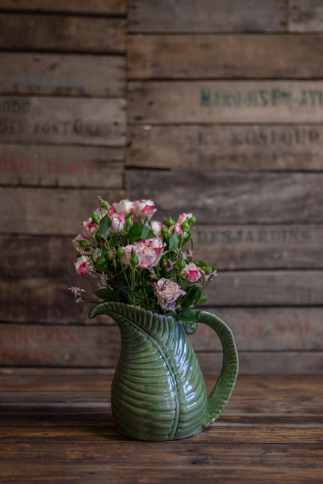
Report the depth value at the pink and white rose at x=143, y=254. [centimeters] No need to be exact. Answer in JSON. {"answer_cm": 82}
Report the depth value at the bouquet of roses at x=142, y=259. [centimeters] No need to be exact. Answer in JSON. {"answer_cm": 82}
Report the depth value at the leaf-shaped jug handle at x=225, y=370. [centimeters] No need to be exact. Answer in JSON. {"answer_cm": 92}
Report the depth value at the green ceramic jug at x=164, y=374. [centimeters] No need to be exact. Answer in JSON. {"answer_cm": 85}
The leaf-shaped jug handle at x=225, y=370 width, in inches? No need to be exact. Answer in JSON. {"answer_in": 1}
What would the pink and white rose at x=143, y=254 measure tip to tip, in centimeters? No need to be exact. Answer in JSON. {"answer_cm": 6}
